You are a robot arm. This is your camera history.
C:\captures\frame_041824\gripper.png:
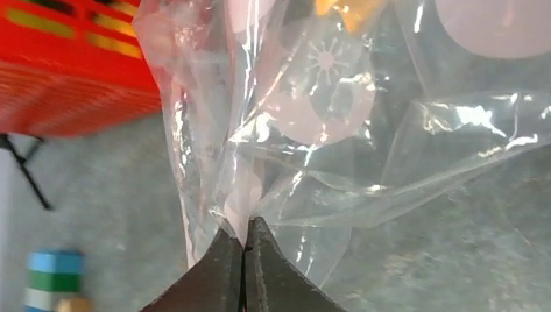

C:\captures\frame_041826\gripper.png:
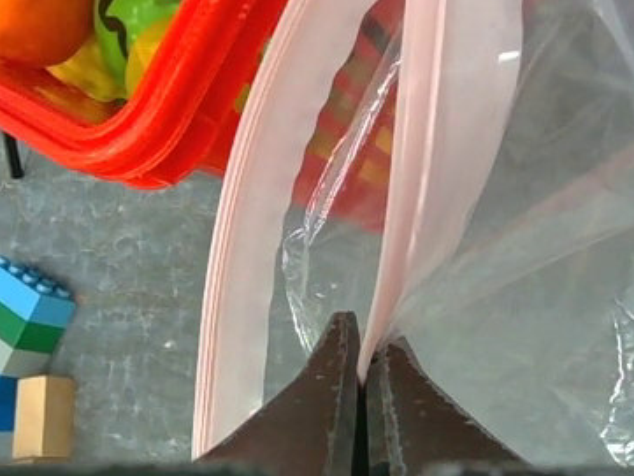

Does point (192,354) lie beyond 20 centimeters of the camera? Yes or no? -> Yes.
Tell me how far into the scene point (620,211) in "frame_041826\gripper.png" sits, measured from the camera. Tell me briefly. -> Somewhere near 30.2 centimeters.
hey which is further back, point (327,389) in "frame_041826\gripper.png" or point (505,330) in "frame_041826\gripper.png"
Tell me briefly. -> That would be point (505,330) in "frame_041826\gripper.png".
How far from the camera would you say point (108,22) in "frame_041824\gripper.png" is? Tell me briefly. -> Roughly 34.1 centimeters from the viewpoint.
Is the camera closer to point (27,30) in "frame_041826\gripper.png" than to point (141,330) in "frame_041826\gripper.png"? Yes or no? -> Yes.
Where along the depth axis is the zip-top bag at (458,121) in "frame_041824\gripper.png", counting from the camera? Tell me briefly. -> Depth: 23.9 centimeters.
